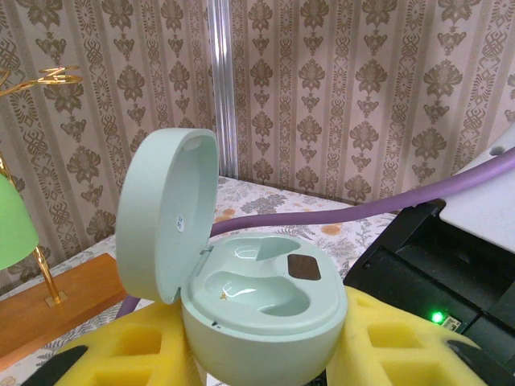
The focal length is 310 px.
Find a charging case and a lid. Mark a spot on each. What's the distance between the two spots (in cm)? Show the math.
Charging case: pixel (263, 297), depth ≈ 7.5 cm
Lid: pixel (150, 271), depth ≈ 5.8 cm
Gap in the image plane ≈ 2.4 cm
Depth gap = 7.5 − 5.8 = 1.7 cm
Distance = √(gap in the image plane² + depth gap²) = √(2.4² + 1.7²) = 2.9 cm
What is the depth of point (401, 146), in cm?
71.0
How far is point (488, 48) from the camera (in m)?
0.571
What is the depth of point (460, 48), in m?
0.592
